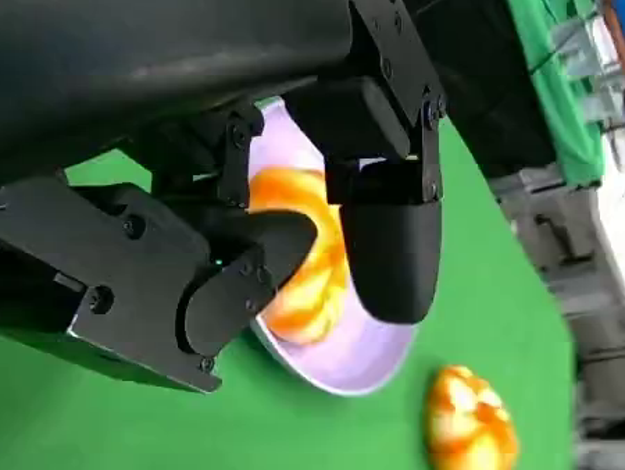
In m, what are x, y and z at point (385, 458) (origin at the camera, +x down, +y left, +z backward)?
(0.155, -0.051, -0.382)

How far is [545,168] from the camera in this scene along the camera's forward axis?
977 millimetres

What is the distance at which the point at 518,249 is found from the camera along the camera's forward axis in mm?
742

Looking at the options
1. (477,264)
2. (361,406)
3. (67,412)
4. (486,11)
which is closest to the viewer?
(67,412)

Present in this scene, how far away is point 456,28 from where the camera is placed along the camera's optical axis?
856 millimetres

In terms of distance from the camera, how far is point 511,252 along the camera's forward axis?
2.327ft

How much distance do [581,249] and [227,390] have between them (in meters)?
3.305

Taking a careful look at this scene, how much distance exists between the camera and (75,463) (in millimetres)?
224

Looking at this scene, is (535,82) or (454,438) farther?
(535,82)

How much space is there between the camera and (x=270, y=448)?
0.993 feet

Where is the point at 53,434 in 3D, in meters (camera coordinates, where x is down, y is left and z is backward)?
(0.076, 0.098, -0.220)

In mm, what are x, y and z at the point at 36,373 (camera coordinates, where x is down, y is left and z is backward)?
(53, 105, -221)

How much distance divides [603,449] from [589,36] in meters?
1.926

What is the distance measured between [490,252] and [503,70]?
392 millimetres

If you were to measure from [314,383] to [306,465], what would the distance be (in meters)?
0.055

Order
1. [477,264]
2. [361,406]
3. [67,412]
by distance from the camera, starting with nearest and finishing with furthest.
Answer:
[67,412] → [361,406] → [477,264]

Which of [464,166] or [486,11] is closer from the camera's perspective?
[464,166]

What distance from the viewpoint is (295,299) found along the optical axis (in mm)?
303

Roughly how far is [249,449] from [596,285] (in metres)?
1.139

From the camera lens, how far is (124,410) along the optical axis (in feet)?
0.802

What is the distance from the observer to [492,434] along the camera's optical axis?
0.426m

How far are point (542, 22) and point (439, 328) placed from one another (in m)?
0.591

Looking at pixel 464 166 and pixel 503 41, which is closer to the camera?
pixel 464 166
